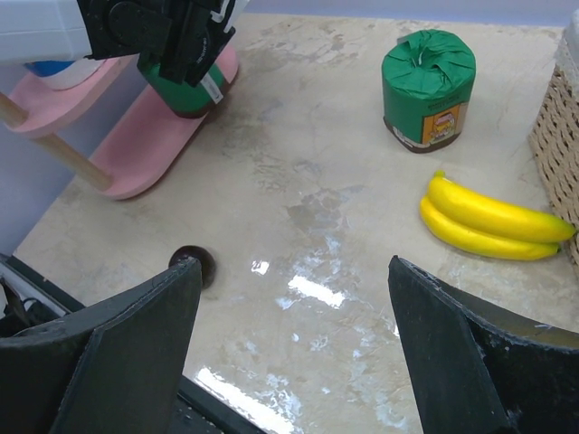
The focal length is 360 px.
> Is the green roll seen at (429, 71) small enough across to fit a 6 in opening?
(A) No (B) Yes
B
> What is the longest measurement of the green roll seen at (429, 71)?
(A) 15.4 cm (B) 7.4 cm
A
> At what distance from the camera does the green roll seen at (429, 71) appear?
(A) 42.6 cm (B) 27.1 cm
A
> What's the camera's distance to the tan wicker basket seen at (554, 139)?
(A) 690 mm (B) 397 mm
B
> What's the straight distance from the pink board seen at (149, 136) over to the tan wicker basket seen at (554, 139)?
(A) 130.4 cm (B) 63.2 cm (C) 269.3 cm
B
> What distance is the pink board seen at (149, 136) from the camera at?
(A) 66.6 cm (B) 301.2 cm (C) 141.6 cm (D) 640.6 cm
A
